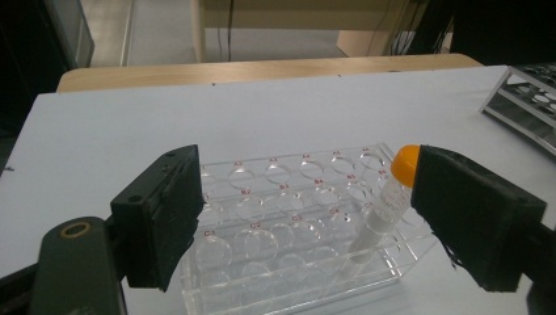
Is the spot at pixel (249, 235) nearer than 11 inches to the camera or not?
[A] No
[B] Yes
B
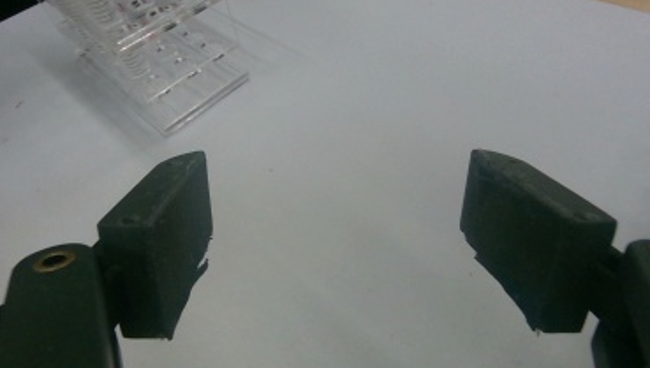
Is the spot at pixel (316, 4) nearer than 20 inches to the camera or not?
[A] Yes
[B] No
A
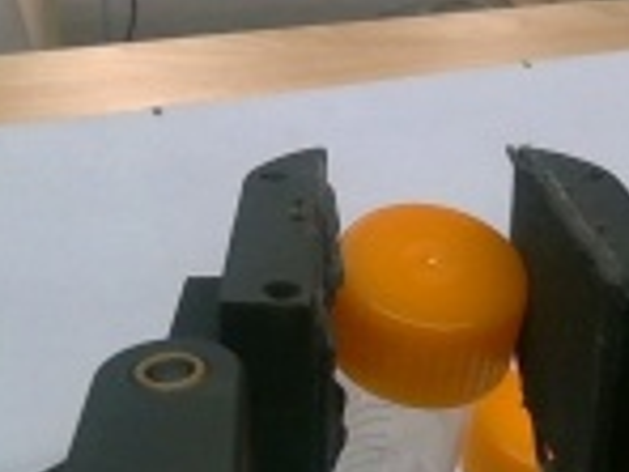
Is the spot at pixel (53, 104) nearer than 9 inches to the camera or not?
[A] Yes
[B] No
B
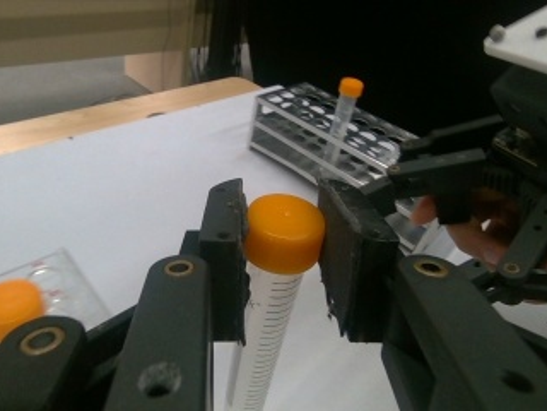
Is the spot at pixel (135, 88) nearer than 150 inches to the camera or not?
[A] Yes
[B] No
A
